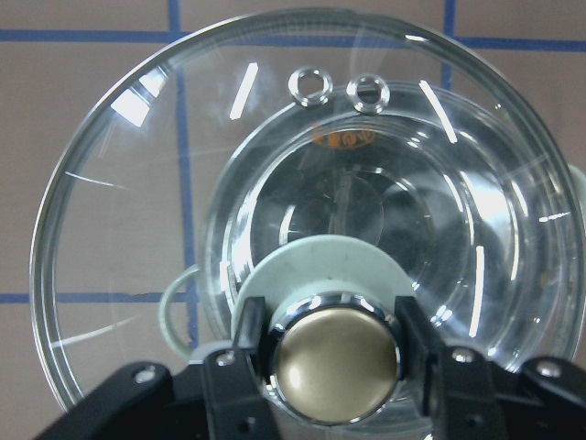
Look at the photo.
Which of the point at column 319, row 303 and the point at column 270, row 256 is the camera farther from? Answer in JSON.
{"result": "point at column 270, row 256"}

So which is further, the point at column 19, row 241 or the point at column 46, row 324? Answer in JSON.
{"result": "point at column 19, row 241"}

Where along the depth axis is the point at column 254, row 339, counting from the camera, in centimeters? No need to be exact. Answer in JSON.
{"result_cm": 12}

